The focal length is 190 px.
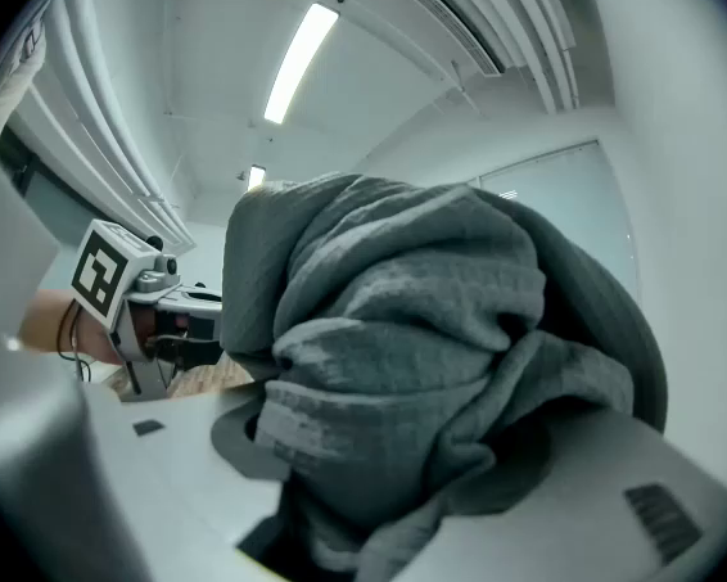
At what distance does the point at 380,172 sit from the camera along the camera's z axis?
270.7 cm

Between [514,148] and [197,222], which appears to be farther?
[197,222]

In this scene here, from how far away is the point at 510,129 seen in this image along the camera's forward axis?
110.2 centimetres

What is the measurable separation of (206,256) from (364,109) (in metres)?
4.043

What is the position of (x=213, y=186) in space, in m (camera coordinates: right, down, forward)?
(-3.257, -2.176, 3.264)

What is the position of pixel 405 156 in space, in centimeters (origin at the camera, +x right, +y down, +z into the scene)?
(56.0, -183.7, 225.4)

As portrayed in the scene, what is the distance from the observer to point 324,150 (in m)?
2.440

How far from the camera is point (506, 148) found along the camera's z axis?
3.831 ft

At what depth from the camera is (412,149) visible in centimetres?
212.3

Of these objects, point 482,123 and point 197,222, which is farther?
point 197,222

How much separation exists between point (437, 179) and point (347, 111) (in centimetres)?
133.0

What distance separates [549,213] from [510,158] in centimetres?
60.2

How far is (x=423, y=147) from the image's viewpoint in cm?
197.5

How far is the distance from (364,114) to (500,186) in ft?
5.686

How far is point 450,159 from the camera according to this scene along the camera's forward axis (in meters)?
1.671

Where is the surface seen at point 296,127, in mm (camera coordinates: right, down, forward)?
(-904, -2100, 1971)

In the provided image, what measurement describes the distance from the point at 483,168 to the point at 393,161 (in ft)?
4.917

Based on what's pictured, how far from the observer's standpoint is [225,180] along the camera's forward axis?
3068 mm

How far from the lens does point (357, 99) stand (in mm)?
1551

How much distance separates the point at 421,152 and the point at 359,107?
928 mm
